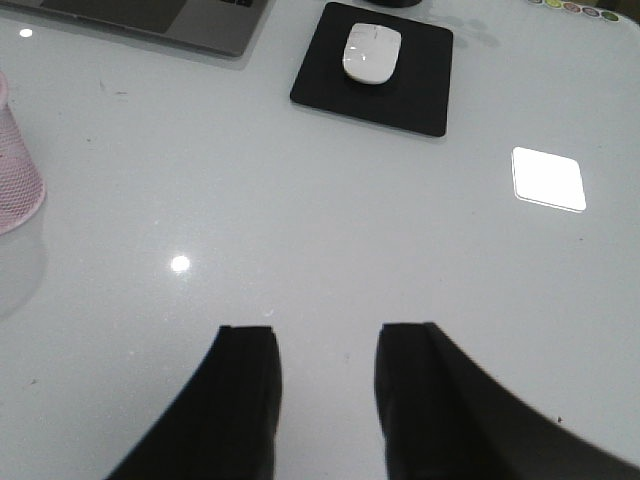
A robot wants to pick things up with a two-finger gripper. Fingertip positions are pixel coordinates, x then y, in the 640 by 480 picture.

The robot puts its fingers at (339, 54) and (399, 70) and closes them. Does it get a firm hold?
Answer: Yes

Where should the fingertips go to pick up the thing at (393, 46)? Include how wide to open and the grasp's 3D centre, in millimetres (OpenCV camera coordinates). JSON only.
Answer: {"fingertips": [[335, 53], [403, 70]], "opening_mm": 78, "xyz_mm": [59, -186, 551]}

